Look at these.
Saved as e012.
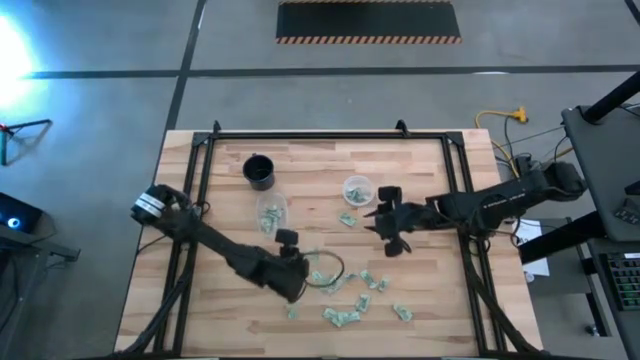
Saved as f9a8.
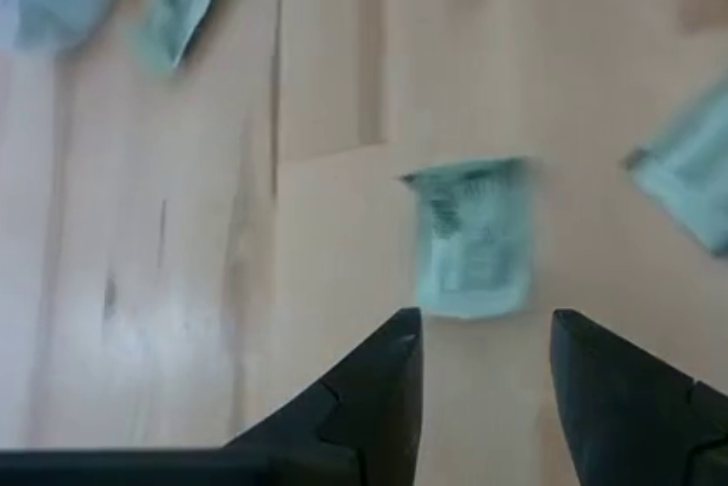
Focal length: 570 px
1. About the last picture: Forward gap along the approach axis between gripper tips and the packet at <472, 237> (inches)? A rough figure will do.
2
